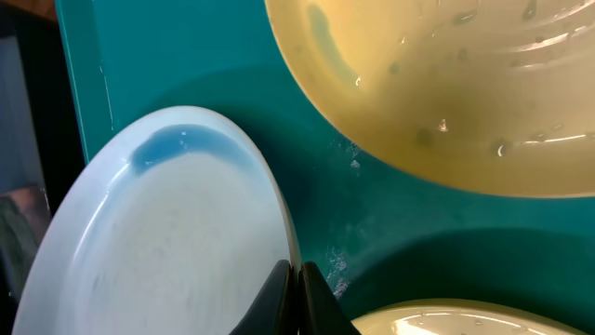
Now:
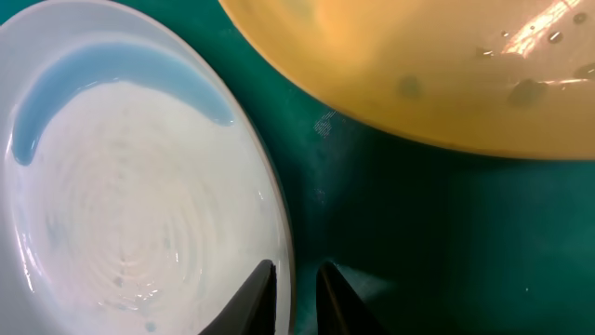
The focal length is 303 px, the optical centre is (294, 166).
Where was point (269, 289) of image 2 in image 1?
on the gripper
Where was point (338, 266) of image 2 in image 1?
on the gripper
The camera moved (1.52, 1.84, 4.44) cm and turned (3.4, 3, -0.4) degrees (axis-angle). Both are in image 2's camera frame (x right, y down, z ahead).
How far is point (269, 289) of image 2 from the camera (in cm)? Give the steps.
Match in image 1: it moves with the camera, so can't triangulate
Depth by eye ≈ 8.2 cm
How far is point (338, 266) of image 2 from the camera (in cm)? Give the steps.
Match in image 1: it moves with the camera, so can't triangulate
Depth by eye ≈ 10.5 cm
